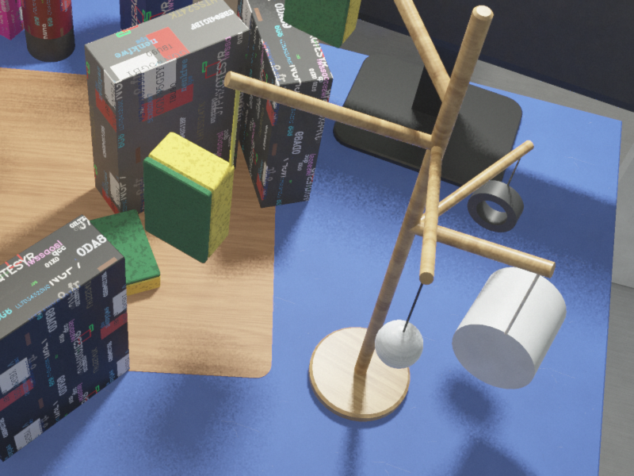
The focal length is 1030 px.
> Quick one: depth of the box at (162,93)?
1036 mm.
> Quick one: depth of the ball at (399,344)?
665 mm.
> Quick one: depth of the monitor at (514,42)?
1163 mm.
